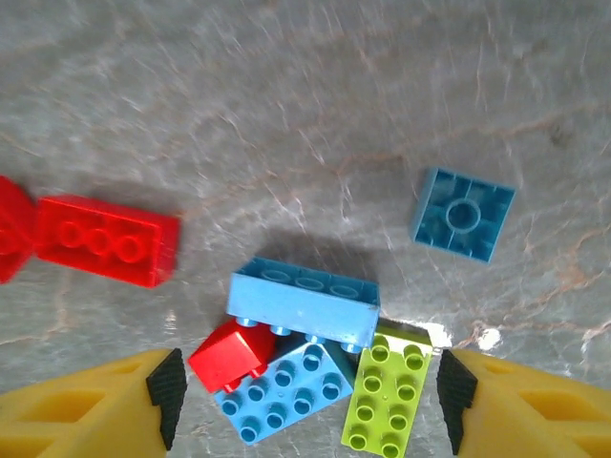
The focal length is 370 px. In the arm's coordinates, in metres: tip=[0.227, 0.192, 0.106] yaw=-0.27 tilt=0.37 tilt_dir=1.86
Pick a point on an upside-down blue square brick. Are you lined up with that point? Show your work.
Upside-down blue square brick: at (463, 214)
Spot straight below the gripper: (345, 279)
Gap right in the picture ≈ 0.047 m
Gap up in the picture ≈ 0.032 m
Picture right, in the arm's axes = (cos(yaw), sin(yaw)) = (cos(-0.27), sin(-0.27)) = (0.964, -0.267)
Picture up, in the arm's axes = (-sin(yaw), cos(yaw)) = (0.267, 0.964)
Move = gap right × picture right + gap up × picture up = 0.047 × (0.964, -0.267) + 0.032 × (0.267, 0.964) = (0.054, 0.018) m
New position = tip + move = (0.227, 0.192) + (0.054, 0.018) = (0.281, 0.210) m
Length of the move = √(0.054² + 0.018²) = 0.057 m
Lined up (within 0.02 m)? 0.057 ≥ 0.02, so no
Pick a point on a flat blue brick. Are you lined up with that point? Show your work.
Flat blue brick: at (282, 391)
Spot straight below the gripper: (345, 279)
Gap right in the picture ≈ -0.028 m
Gap up in the picture ≈ -0.055 m
Picture right, in the arm's axes = (cos(yaw), sin(yaw)) = (cos(-0.27), sin(-0.27)) = (0.964, -0.267)
Picture up, in the arm's axes = (-sin(yaw), cos(yaw)) = (0.267, 0.964)
Move = gap right × picture right + gap up × picture up = -0.028 × (0.964, -0.267) + (-0.055) × (0.267, 0.964) = (-0.042, -0.046) m
New position = tip + move = (0.227, 0.192) + (-0.042, -0.046) = (0.185, 0.146) m
Length of the move = √((-0.042)² + (-0.046)²) = 0.062 m
Lined up (within 0.02 m)? 0.062 ≥ 0.02, so no
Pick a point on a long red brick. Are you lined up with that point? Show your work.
Long red brick: at (107, 240)
Spot straight below the gripper: (345, 279)
Gap right in the picture ≈ -0.115 m
Gap up in the picture ≈ 0.015 m
Picture right, in the arm's axes = (cos(yaw), sin(yaw)) = (cos(-0.27), sin(-0.27)) = (0.964, -0.267)
Picture up, in the arm's axes = (-sin(yaw), cos(yaw)) = (0.267, 0.964)
Move = gap right × picture right + gap up × picture up = -0.115 × (0.964, -0.267) + 0.015 × (0.267, 0.964) = (-0.107, 0.045) m
New position = tip + move = (0.227, 0.192) + (-0.107, 0.045) = (0.120, 0.237) m
Length of the move = √((-0.107)² + 0.045²) = 0.116 m
Lined up (within 0.02 m)? 0.116 ≥ 0.02, so no
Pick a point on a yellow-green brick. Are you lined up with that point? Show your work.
Yellow-green brick: at (387, 399)
Spot straight below the gripper: (345, 279)
Gap right in the picture ≈ 0.021 m
Gap up in the picture ≈ -0.060 m
Picture right, in the arm's axes = (cos(yaw), sin(yaw)) = (cos(-0.27), sin(-0.27)) = (0.964, -0.267)
Picture up, in the arm's axes = (-sin(yaw), cos(yaw)) = (0.267, 0.964)
Move = gap right × picture right + gap up × picture up = 0.021 × (0.964, -0.267) + (-0.060) × (0.267, 0.964) = (0.004, -0.063) m
New position = tip + move = (0.227, 0.192) + (0.004, -0.063) = (0.231, 0.129) m
Length of the move = √(0.004² + (-0.063)²) = 0.063 m
Lined up (within 0.02 m)? 0.063 ≥ 0.02, so no
